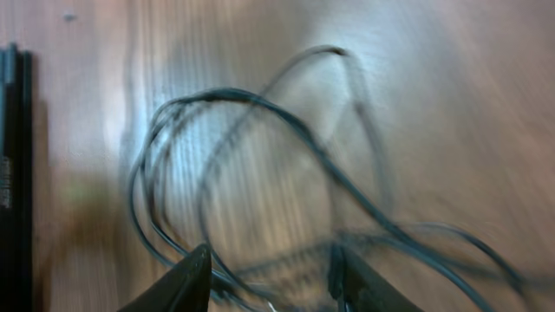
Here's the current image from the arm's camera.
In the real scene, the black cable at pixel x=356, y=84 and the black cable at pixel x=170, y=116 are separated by 6 inches, point to point.
